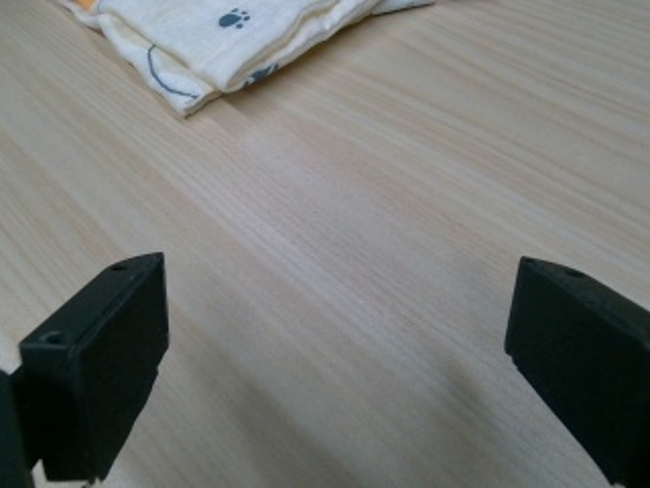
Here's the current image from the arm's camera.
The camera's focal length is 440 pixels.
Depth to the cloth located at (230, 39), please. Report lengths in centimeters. 17
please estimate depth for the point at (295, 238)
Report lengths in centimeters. 14
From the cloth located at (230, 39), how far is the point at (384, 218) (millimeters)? 94
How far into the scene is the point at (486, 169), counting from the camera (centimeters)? 15
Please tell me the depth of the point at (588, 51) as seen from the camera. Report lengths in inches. 7
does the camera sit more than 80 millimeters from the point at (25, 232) yes
